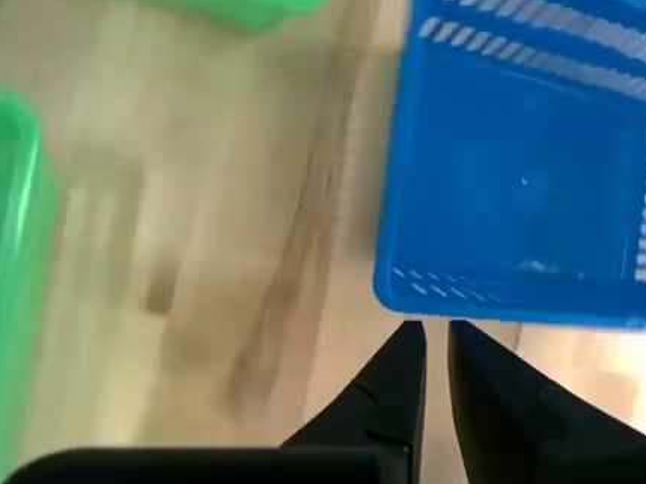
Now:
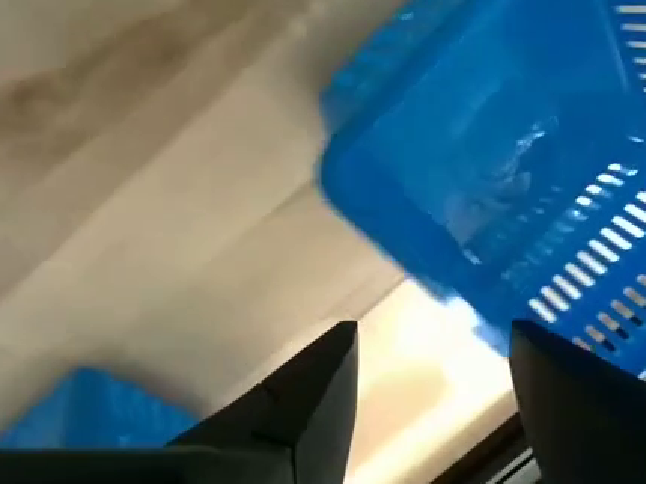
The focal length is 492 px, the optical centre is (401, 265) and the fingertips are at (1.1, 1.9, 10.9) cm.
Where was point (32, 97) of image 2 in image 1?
[247, 360]
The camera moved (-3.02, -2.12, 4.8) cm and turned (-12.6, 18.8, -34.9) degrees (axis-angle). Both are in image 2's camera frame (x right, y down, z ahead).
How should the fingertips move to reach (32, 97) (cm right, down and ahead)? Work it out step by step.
Match in image 1: (247, 360)
Lens distortion: small, but the shift is too small to rely on once the turn is undone
Estimated depth ≈ 11.3 cm
Right of the camera = (x - centre x) * depth / focal length = (32 - 401) * 11.3 / 492 = -8.5 cm
Down from the camera = (y - centre y) * depth / focal length = (97 - 265) * 11.3 / 492 = -3.9 cm
From the fingertips = (right, down, depth) - fingertips = (-8.5, -3.9, 11.3) - (1.1, 1.9, 10.9) = (-9.6, -5.8, 0.4) cm
If I closed now, would that point be between the fingertips? no
